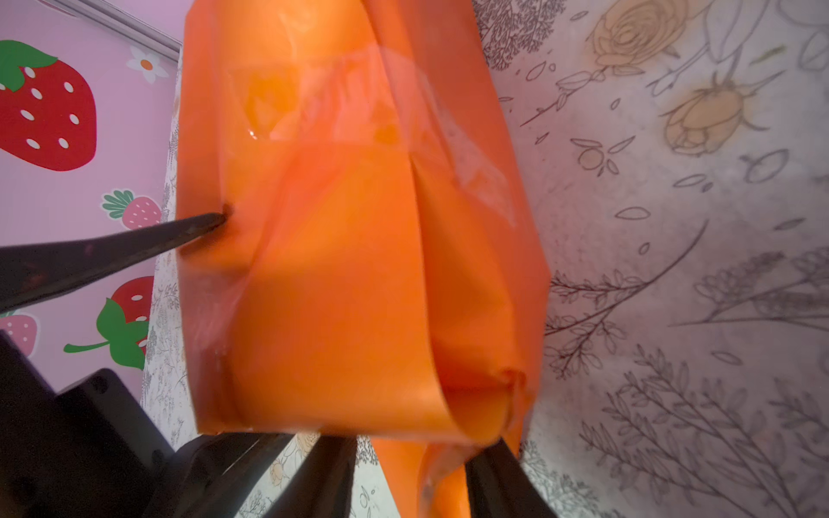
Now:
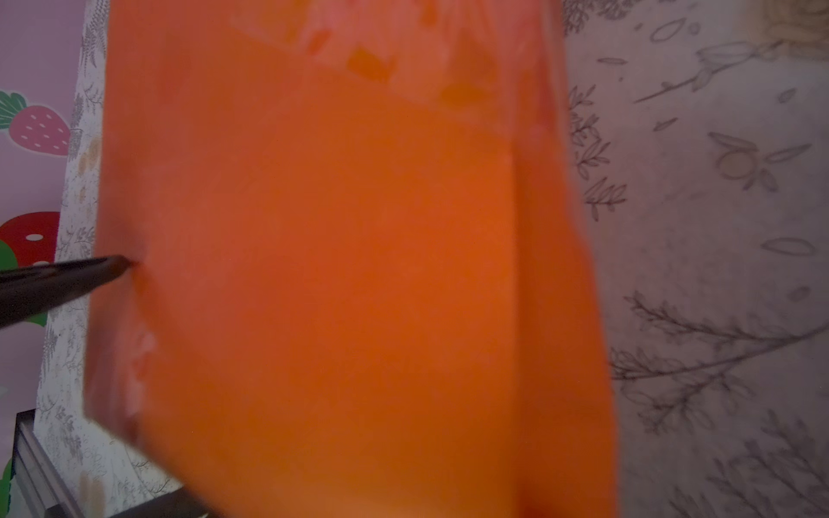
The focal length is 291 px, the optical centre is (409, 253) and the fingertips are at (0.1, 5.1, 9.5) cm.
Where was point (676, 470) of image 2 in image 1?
[580, 407]
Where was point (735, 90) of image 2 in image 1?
[582, 105]
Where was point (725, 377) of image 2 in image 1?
[604, 323]
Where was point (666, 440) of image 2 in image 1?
[570, 383]
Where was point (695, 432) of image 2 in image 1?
[589, 372]
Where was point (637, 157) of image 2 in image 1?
[526, 165]
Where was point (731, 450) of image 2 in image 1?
[616, 383]
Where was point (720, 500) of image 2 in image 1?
[613, 426]
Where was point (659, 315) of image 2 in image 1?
[554, 282]
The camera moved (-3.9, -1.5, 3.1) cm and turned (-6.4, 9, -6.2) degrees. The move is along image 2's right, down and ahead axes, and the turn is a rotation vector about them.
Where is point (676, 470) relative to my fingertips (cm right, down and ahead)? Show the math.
In image 1: (580, 407)
Lens distortion: small
Corrected for the turn = (580, 407) rotated by (6.4, -9, 6.2) degrees = (503, 372)
Parallax in x = 503 − 676 = -173 px
Pixels from centre = 503 − 409 = 94 px
Depth = (focal length × move right − pixels from centre × move ahead) ÷ parallax = (291 × (-3.9) − 94 × 3.1) ÷ (-173) = (-1134.9 − 291.4) ÷ (-173) = -1426.3 ÷ (-173) = 8.2 cm
Right of the camera ≈ 7.6 cm
Down from the camera ≈ 5.7 cm
From the fingertips = (right, down, depth) − fingertips = (7.6, 5.7, 8.2) − (0.1, 5.1, 9.5) = (7.5, 0.6, -1.3) cm
Would closing now pinch that exact spot? no
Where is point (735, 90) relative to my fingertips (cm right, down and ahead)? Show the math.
In image 1: (582, 105)
Lens distortion: small
Corrected for the turn = (582, 105) rotated by (6.4, -9, 6.2) degrees = (549, 93)
Parallax in x = 549 − 735 = -186 px
Pixels from centre = 549 − 409 = 140 px
Depth = (focal length × move right − pixels from centre × move ahead) ÷ parallax = (291 × (-3.9) − 140 × 3.1) ÷ (-186) = (-1134.9 − 434) ÷ (-186) = -1568.9 ÷ (-186) = 8.4 cm
Right of the camera ≈ 9.5 cm
Down from the camera ≈ -4.4 cm
From the fingertips = (right, down, depth) − fingertips = (9.5, -4.4, 8.4) − (0.1, 5.1, 9.5) = (9.4, -9.5, -1.1) cm
Would closing now pinch that exact spot? no
